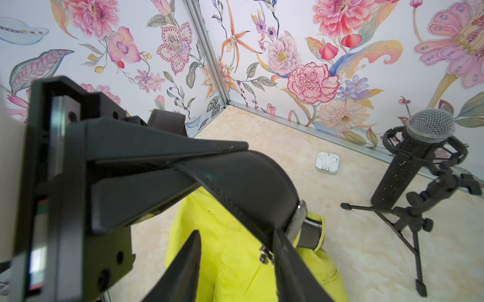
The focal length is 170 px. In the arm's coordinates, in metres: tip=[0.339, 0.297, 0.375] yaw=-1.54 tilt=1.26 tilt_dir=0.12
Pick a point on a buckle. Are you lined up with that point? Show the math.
Buckle: pixel (298, 219)
Going straight down, the gripper lands at: (237, 241)
Error right in the picture ≈ 0.035 m
Error up in the picture ≈ 0.009 m
Picture right, in the arm's axes = (cos(yaw), sin(yaw)) = (cos(-1.54), sin(-1.54)) = (0.031, -1.000)
Picture up, in the arm's axes = (-sin(yaw), cos(yaw)) = (1.000, 0.031)
Move = error right · picture right + error up · picture up = 0.035 · (0.031, -1.000) + 0.009 · (1.000, 0.031) = (0.010, -0.035) m
Target = tip + move = (0.339, 0.297) + (0.010, -0.035) = (0.349, 0.262) m
Length of the move = √(0.010² + (-0.035)²) = 0.036 m
Lined up (within 0.02 m)? 0.036 ≥ 0.02, so no
